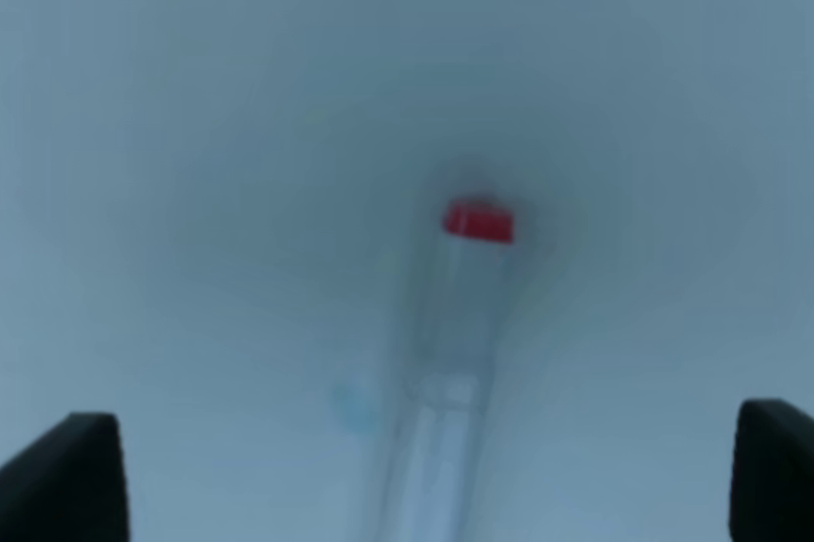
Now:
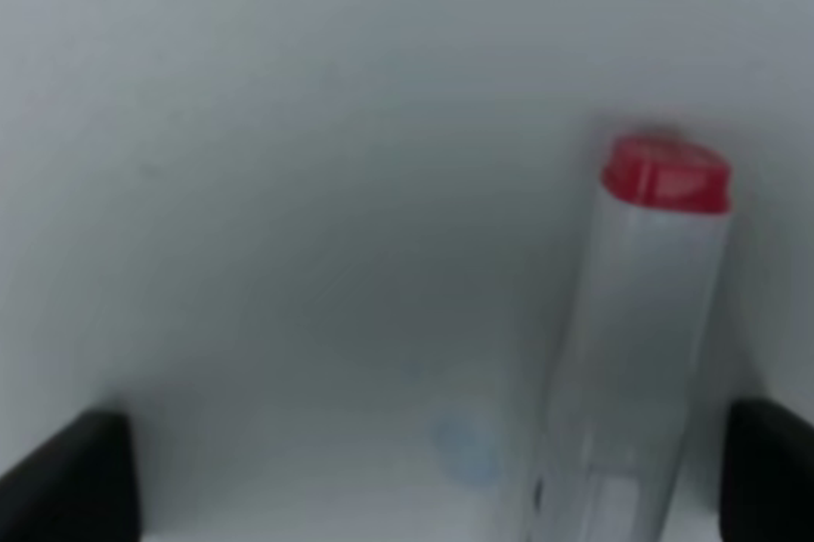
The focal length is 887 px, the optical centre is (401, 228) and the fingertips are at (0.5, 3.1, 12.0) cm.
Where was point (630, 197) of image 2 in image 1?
[456, 232]
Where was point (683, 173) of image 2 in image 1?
[486, 218]
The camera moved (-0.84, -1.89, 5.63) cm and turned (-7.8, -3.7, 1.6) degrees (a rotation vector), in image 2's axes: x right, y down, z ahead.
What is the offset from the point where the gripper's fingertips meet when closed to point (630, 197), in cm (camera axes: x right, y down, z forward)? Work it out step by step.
Match in image 1: (456, 232)
Lens distortion: small
Without the rotation = (456, 232) rotated by (7.8, 3.7, -1.6) degrees = (513, 108)
Disparity in x = 513 − 630 = -117 px
Pixels from centre = 513 − 401 = 112 px
Depth = (focal length × move right − pixels from centre × move ahead) ÷ disparity = (887 × (-0.84) − 112 × 5.63) ÷ (-117) = (-745.08 − 630.56) ÷ (-117) = -1375.64 ÷ (-117) = 11.8 cm
Right of the camera = (x − centre x) × depth ÷ focal length = (630 − 401) × 11.8 ÷ 887 = 3.0 cm
Down from the camera = (y − centre y) × depth ÷ focal length = (197 − 228) × 11.8 ÷ 887 = -0.4 cm
From the fingertips = (right, down, depth) − fingertips = (3.0, -0.4, 11.8) − (0.5, 3.1, 12.0) = (2.5, -3.5, -0.2) cm
Between the fingers? no
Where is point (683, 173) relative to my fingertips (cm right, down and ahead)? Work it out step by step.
Match in image 1: (486, 218)
Lens distortion: small
Without the rotation = (486, 218) rotated by (7.8, 3.7, -1.6) degrees = (544, 92)
Disparity in x = 544 − 683 = -139 px
Pixels from centre = 544 − 401 = 143 px
Depth = (focal length × move right − pixels from centre × move ahead) ÷ disparity = (887 × (-0.84) − 143 × 5.63) ÷ (-139) = (-745.08 − 805.09) ÷ (-139) = -1550.17 ÷ (-139) = 11.2 cm
Right of the camera = (x − centre x) × depth ÷ focal length = (683 − 401) × 11.2 ÷ 887 = 3.6 cm
Down from the camera = (y − centre y) × depth ÷ focal length = (173 − 228) × 11.2 ÷ 887 = -0.7 cm
From the fingertips = (right, down, depth) − fingertips = (3.6, -0.7, 11.2) − (0.5, 3.1, 12.0) = (3.1, -3.8, -0.8) cm
Between the fingers? no
